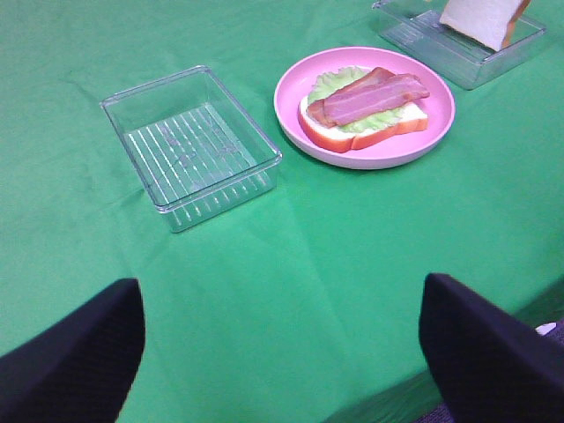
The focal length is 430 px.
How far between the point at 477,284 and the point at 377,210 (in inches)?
4.47

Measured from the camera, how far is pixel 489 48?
24.60 inches

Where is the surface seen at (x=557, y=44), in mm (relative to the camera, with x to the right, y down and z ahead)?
(400, -213, 632)

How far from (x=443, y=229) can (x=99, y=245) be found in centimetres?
33.8

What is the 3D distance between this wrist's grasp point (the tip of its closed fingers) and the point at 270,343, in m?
0.258

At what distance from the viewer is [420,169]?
1.581ft

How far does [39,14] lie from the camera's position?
72.7cm

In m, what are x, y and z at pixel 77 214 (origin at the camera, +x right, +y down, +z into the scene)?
(-0.209, 0.023, 0.452)

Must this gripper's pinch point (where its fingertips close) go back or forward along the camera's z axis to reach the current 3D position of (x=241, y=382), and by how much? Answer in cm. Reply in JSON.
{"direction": "forward", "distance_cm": 22.1}

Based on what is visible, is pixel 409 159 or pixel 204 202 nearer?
pixel 204 202

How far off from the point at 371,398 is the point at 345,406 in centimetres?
2.2

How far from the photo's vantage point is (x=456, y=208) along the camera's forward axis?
44.6 cm

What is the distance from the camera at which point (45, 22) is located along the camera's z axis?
70.9 cm

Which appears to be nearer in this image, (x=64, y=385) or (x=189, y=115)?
(x=64, y=385)

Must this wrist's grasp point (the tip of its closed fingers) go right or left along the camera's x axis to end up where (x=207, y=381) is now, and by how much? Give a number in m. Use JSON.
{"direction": "left", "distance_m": 0.057}

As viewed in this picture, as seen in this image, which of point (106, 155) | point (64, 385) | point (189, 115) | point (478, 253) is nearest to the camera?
point (64, 385)

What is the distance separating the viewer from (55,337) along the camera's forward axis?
86 millimetres

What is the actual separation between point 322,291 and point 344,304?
2.2 centimetres

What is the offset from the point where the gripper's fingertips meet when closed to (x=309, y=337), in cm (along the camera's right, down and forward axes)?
(2.5, 9.0, 24.2)

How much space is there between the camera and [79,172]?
19.33 inches

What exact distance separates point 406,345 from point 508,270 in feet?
0.408

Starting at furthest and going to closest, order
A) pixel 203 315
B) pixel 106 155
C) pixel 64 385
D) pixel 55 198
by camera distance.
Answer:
pixel 106 155 > pixel 55 198 > pixel 203 315 > pixel 64 385

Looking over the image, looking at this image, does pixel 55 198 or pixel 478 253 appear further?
pixel 55 198

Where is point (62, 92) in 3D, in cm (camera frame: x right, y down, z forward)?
(-29.2, -13.3, 58.7)

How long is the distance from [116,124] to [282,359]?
0.998ft

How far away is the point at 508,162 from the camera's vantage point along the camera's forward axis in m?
0.486

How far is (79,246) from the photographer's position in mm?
427
